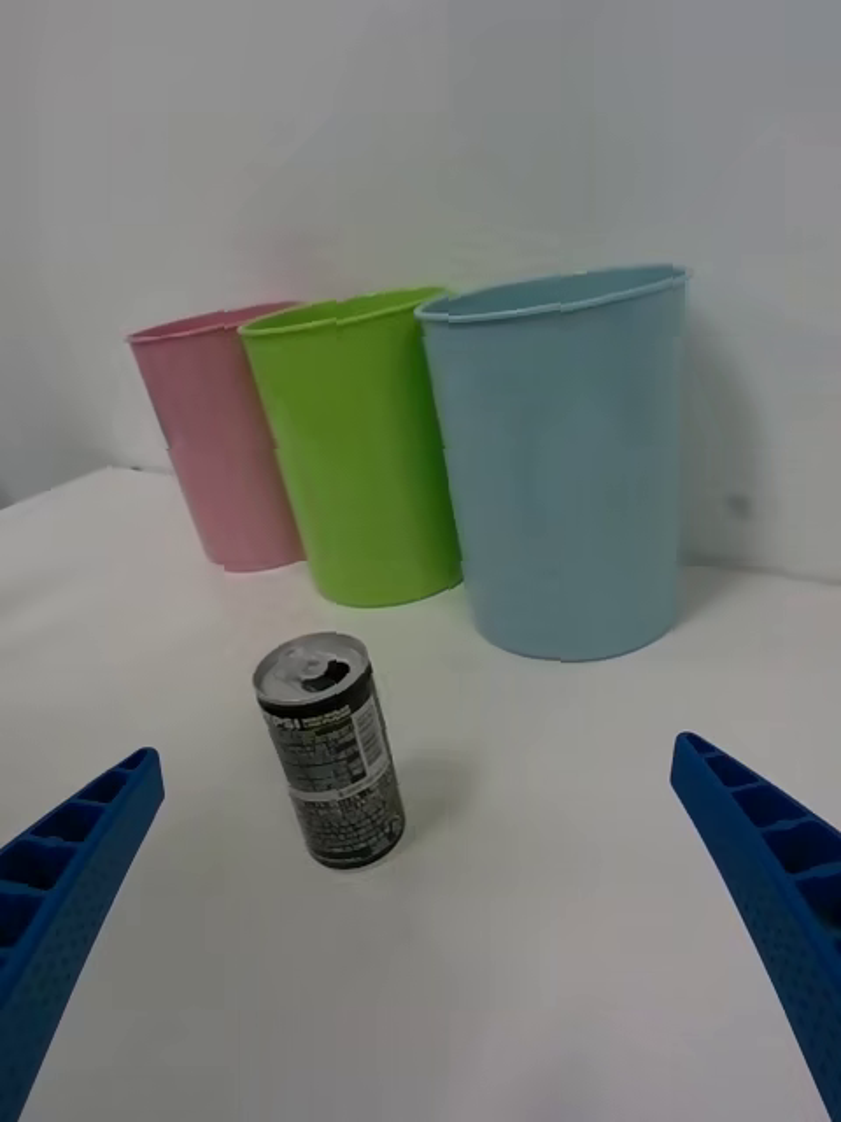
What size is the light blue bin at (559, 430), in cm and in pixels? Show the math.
True size ≈ 26.6 cm
Opposite edges: (548, 277), (599, 658)
Size in pixels = √((599 - 548)² + (658 - 277)²) = 384 px
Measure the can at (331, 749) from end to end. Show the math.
True size ≈ 11.3 cm
Opposite edges: (303, 636), (360, 866)
Size in pixels = √((360 - 303)² + (866 - 636)²) = 237 px
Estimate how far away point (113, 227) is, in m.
0.804
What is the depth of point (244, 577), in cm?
65.1
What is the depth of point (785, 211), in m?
0.405
